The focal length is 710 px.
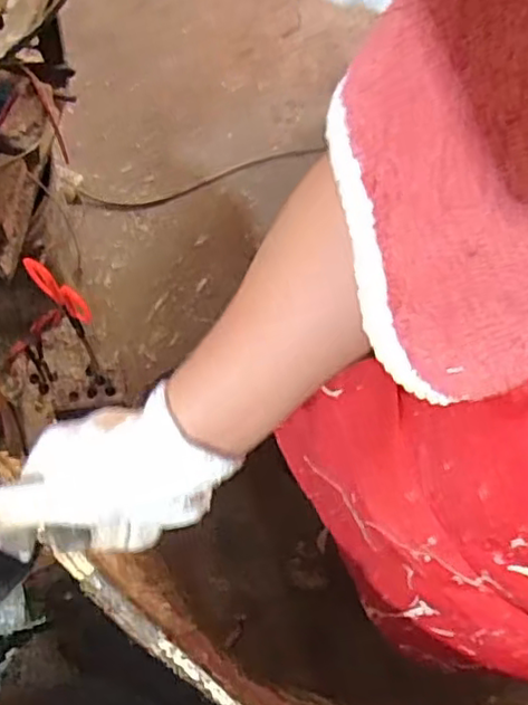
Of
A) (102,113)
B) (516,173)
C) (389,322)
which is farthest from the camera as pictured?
(102,113)

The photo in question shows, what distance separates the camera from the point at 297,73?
172.0 cm

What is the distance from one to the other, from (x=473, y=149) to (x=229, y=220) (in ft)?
4.49

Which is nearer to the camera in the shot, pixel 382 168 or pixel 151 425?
pixel 382 168

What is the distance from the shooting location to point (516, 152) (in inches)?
7.98

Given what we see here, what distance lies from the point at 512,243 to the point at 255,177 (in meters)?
1.44

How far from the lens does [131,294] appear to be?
146.9 cm

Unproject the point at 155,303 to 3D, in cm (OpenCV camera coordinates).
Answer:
(-23.2, -10.0, 148.7)

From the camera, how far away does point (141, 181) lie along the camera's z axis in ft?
5.10

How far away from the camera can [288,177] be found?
160.5 centimetres

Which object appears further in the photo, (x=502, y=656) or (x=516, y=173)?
(x=502, y=656)

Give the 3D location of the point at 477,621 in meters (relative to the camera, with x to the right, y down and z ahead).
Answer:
(0.177, 0.229, 0.618)

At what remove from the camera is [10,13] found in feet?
2.04

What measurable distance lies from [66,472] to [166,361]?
1.09m

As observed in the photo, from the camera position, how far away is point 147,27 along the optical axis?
171.6cm

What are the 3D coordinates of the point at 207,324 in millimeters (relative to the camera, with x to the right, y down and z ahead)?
(-128, -56, 1526)

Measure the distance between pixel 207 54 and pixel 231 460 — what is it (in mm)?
1521

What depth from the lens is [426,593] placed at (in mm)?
655

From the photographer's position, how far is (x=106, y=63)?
165.2cm

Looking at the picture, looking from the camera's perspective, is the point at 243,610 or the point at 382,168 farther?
the point at 243,610

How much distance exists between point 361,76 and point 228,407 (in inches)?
7.05

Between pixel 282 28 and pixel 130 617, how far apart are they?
1.56 meters

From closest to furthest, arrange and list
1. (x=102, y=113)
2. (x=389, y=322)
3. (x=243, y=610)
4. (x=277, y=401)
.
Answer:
(x=389, y=322), (x=277, y=401), (x=243, y=610), (x=102, y=113)
